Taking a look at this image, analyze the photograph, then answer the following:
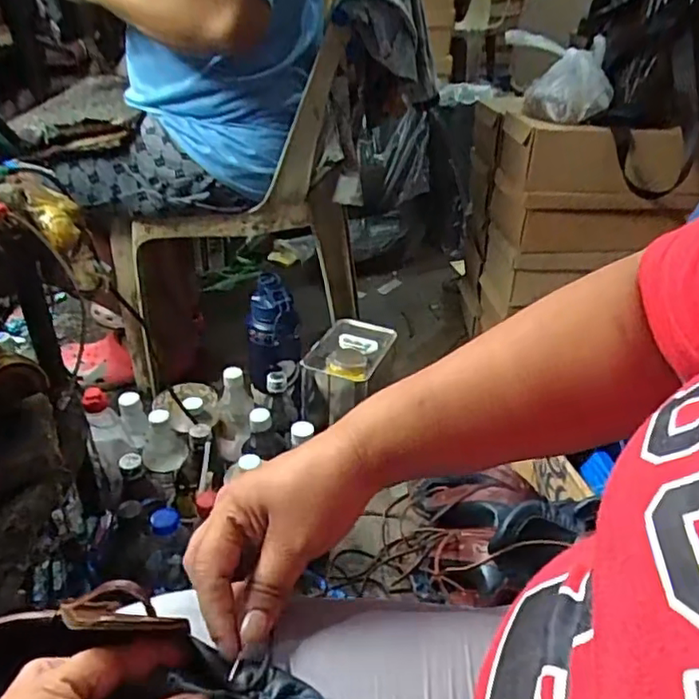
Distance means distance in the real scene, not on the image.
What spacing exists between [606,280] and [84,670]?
12.74 inches

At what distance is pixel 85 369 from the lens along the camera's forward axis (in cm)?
119.2

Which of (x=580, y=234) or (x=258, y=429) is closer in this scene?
(x=258, y=429)

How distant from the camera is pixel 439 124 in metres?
1.61

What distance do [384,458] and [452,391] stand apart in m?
0.05

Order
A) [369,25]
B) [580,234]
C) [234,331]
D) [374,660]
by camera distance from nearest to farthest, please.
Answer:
[374,660] < [369,25] < [580,234] < [234,331]

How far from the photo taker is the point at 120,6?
29.70 inches

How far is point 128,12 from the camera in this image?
76.2 cm

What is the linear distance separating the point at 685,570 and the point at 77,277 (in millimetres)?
574

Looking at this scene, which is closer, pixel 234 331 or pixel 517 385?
pixel 517 385

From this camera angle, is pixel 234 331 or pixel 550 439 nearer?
pixel 550 439

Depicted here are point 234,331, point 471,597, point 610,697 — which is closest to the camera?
point 610,697

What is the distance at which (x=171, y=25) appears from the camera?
75.4cm

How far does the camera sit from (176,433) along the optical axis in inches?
36.11

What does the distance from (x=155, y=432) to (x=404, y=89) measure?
2.155ft

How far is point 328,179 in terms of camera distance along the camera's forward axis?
3.239ft

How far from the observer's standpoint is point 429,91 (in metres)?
1.01

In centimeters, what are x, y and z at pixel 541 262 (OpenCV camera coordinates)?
(33.7, -15.2, 107.9)

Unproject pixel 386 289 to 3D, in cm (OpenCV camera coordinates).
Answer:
(9.9, -16.1, 164.6)

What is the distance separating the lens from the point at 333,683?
1.015ft

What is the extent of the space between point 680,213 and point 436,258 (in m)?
0.73

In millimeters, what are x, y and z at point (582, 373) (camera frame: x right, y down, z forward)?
(127, 13, 334)

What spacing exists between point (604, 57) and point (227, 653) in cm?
109.2
